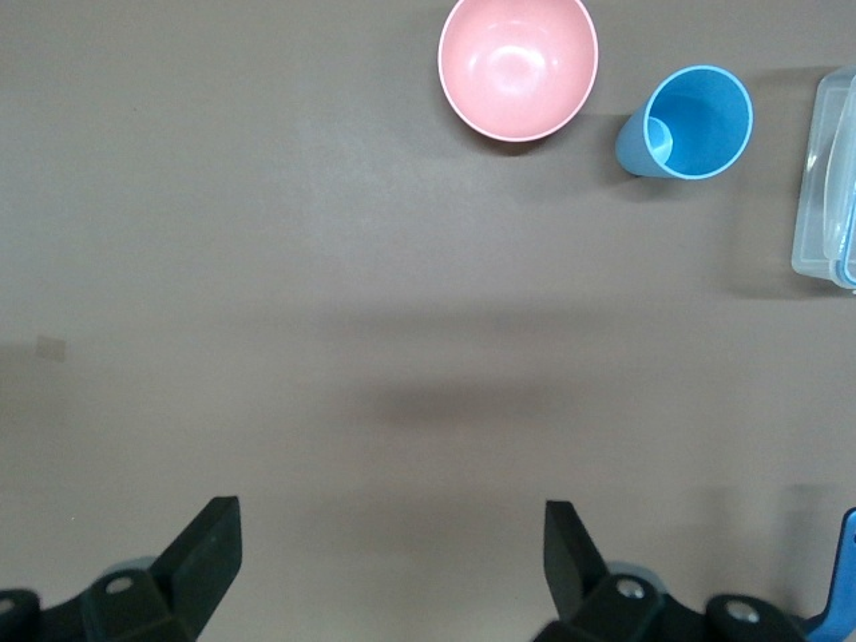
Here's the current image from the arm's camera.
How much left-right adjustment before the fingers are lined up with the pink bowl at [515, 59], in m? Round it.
0.09 metres to the right

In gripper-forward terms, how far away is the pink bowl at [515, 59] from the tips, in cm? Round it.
34 centimetres

